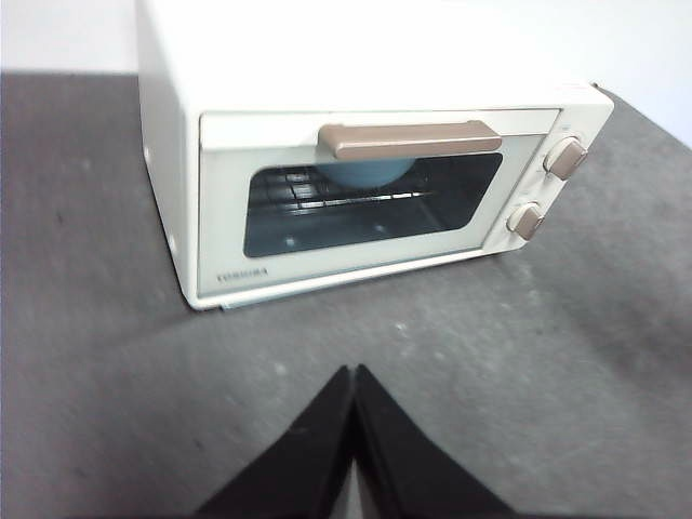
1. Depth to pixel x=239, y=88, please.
0.290 meters.
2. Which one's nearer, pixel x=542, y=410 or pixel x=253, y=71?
Pixel x=253, y=71.
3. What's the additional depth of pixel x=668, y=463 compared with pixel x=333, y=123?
0.114 meters.
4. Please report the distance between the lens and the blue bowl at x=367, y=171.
0.403 meters.
